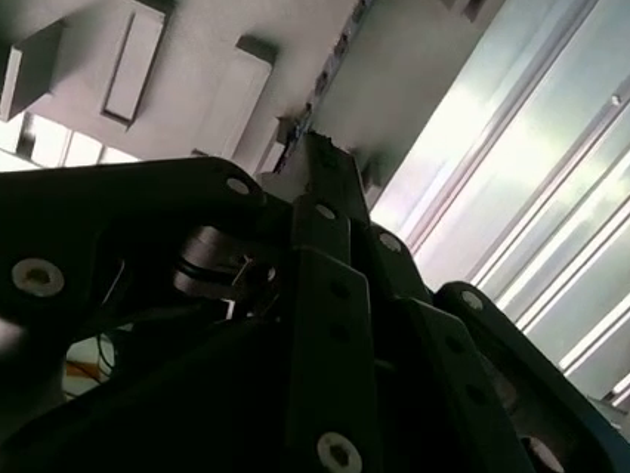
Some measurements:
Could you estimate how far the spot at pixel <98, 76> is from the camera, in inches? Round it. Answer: ~10 inches
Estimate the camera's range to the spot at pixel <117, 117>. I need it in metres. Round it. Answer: ~0.25 metres
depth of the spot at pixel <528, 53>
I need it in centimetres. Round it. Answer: ~25 centimetres
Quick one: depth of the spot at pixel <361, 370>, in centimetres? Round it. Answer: ~8 centimetres
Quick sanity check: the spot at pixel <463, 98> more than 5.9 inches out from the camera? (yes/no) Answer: yes
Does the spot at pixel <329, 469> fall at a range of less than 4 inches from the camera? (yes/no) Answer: yes
